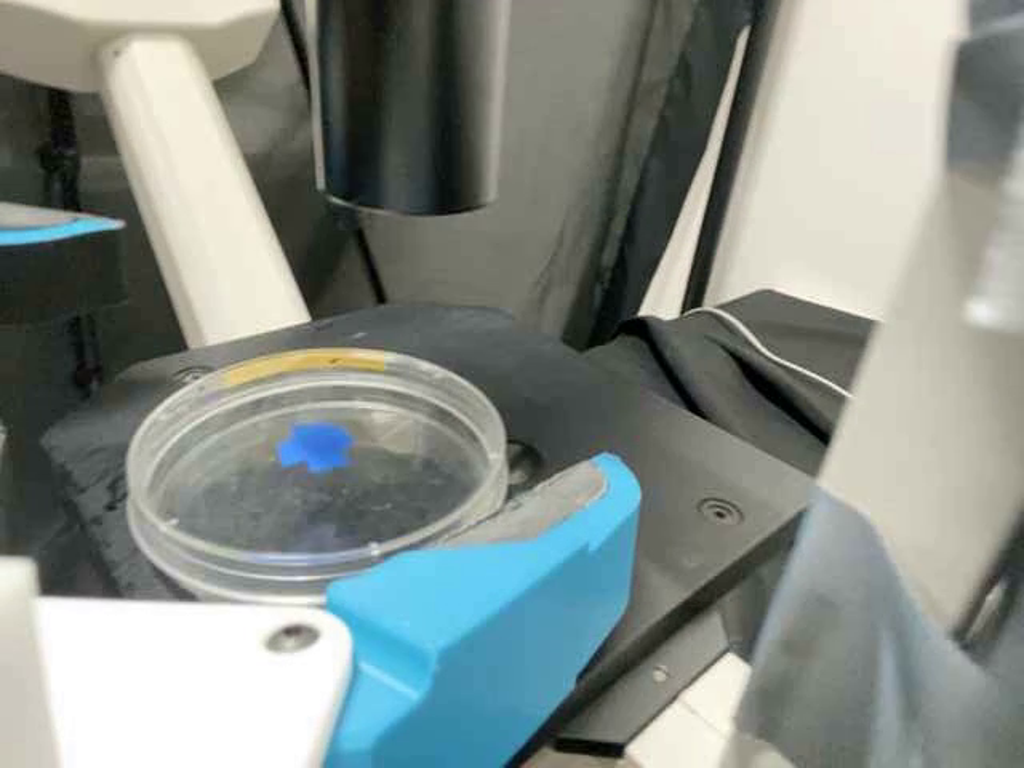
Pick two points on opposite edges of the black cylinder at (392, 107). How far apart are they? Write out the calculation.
Real span ≈ 4.6 cm
Endpoints: (316, 107), (501, 107)
Span in the image = 501 - 316 = 185 px
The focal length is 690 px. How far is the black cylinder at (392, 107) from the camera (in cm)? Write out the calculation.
Depth = focal length × real span / span in the image = 690 × 4.6 / 185 = 17.2 cm
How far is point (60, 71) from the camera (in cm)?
31.5
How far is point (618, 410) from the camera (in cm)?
25.2
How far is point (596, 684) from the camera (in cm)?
16.3
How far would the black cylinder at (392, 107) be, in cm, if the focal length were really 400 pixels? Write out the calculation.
Depth = focal length × real span / span in the image = 400 × 4.6 / 185 = 9.9 cm
